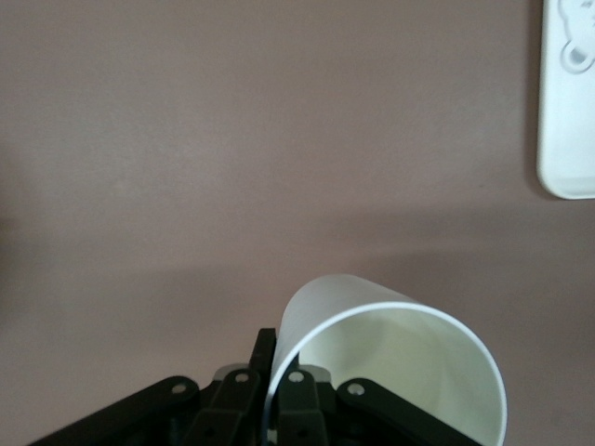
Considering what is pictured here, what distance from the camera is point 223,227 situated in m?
0.341

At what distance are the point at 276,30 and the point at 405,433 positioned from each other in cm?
33.0

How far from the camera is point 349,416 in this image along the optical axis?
0.347 feet

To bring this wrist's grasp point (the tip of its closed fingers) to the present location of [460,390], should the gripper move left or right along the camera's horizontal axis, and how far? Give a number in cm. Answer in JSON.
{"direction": "right", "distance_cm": 7.5}

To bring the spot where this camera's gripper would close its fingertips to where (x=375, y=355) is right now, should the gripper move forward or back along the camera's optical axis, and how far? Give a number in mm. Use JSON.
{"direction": "forward", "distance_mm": 39}

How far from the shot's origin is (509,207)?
34.6 cm

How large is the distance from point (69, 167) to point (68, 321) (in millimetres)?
148

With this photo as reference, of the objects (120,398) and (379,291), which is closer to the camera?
(379,291)

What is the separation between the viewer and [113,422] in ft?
0.311

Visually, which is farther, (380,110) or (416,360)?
(380,110)

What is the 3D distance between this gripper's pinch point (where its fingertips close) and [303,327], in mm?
45

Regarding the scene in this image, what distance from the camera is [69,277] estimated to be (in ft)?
1.121

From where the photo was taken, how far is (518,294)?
0.356 m

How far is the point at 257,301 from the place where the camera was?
13.75 inches

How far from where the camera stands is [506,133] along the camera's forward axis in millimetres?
338

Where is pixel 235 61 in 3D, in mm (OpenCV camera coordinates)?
(-59, -150, 324)

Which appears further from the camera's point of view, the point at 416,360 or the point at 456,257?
the point at 456,257

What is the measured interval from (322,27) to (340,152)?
0.113m

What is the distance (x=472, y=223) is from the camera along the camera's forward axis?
0.347 meters

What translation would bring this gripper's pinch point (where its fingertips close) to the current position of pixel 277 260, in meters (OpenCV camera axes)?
(-0.012, -0.030, 0.181)

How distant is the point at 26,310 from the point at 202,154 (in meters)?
0.228

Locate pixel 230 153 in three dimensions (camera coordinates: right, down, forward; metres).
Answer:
(-0.065, -0.068, 0.333)

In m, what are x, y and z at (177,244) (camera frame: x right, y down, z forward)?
(-0.117, 0.017, 0.341)

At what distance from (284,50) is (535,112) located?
0.242 metres

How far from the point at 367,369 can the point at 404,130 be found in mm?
224

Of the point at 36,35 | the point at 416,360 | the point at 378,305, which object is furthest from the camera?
the point at 36,35

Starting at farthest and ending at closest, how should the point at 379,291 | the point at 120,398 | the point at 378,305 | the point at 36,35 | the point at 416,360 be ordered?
the point at 120,398 → the point at 36,35 → the point at 416,360 → the point at 379,291 → the point at 378,305
